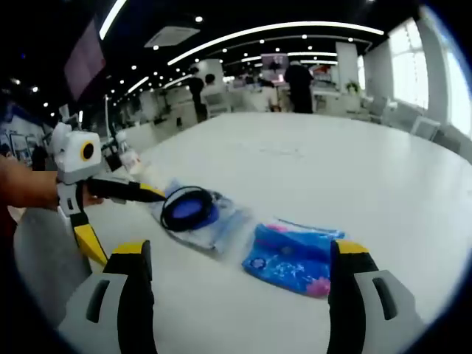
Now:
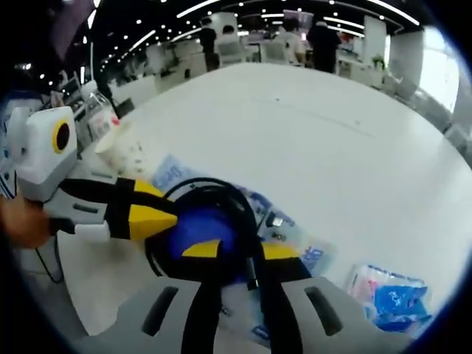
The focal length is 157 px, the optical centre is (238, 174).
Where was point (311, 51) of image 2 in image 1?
[289, 90]
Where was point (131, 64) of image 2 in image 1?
[126, 109]
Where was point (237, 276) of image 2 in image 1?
[205, 223]
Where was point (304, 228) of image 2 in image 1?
[242, 205]
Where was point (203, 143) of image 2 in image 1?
[193, 174]
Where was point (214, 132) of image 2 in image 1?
[199, 168]
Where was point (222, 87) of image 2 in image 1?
[206, 138]
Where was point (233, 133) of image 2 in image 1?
[210, 168]
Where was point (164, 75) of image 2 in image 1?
[157, 123]
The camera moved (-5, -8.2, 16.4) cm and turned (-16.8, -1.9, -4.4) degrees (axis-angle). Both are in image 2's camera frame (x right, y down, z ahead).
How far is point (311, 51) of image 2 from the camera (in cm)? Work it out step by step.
Match in image 1: (289, 90)
Lens distortion: too large to triangulate
Depth ≈ 173.3 cm
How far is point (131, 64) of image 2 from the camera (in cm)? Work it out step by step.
Match in image 1: (126, 109)
Lens distortion: too large to triangulate
Depth ≈ 312.0 cm
